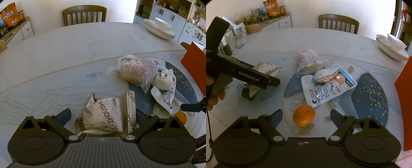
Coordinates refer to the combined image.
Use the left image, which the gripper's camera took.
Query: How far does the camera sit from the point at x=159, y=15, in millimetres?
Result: 1551 mm
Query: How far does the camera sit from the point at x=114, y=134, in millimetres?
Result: 104 mm
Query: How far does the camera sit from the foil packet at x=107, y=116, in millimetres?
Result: 112 mm
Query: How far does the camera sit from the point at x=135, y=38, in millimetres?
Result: 342 mm
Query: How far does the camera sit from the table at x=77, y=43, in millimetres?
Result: 287 mm
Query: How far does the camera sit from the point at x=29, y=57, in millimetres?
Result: 241 mm
